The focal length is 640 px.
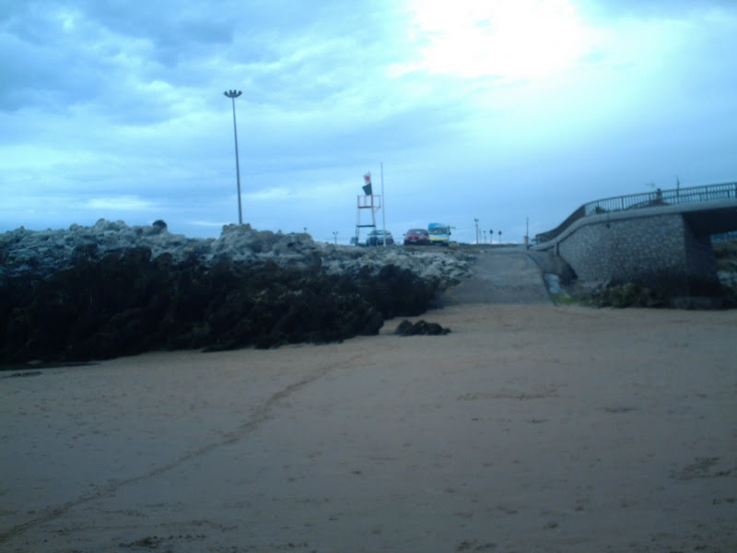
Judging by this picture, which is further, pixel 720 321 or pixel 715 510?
pixel 720 321

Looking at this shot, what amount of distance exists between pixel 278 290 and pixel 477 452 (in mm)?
12981

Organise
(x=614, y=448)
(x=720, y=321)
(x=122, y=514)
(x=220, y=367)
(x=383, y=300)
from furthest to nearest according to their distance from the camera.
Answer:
(x=383, y=300)
(x=720, y=321)
(x=220, y=367)
(x=614, y=448)
(x=122, y=514)

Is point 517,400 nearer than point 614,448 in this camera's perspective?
No

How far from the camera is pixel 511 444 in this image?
21.8ft

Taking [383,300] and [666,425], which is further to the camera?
[383,300]

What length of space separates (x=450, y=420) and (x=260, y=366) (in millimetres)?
6754

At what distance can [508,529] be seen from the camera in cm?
459

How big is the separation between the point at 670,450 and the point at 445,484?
7.60ft

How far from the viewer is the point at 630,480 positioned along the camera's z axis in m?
5.45

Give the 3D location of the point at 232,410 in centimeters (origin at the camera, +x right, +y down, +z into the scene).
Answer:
(-197, 194, 923)

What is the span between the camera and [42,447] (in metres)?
7.62

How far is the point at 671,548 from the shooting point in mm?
4148

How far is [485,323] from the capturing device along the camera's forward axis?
20.5 metres

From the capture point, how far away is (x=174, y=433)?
26.5ft

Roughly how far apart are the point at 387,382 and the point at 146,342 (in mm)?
9619

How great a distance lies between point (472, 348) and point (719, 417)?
714cm

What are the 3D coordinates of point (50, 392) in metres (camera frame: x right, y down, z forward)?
(-5.83, 2.12, 11.68)

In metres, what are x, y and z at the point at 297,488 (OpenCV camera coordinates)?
(-0.64, 1.90, 5.70)

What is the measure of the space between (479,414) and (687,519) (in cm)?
352

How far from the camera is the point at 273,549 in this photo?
4.46 meters

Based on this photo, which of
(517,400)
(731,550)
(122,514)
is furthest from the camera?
(517,400)

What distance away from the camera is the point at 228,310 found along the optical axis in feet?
57.8
